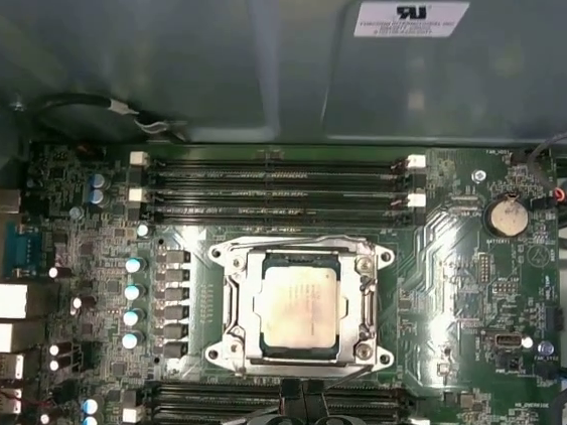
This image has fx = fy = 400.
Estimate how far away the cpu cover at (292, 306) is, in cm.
21.6
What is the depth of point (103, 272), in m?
0.226
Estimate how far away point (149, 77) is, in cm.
16.1
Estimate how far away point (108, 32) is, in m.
0.130
